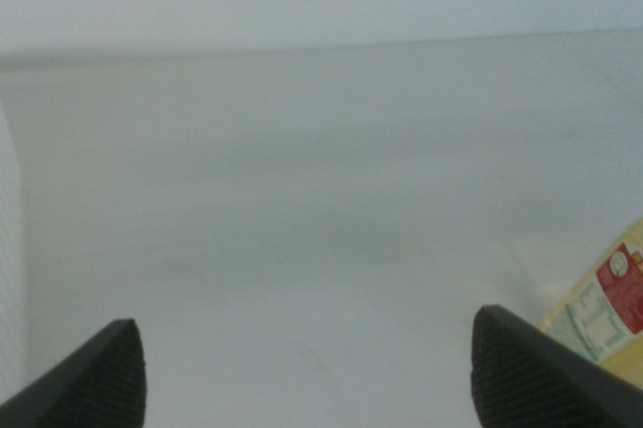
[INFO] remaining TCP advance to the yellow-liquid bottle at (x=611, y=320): 149mm
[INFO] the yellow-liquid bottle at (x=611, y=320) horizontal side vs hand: right
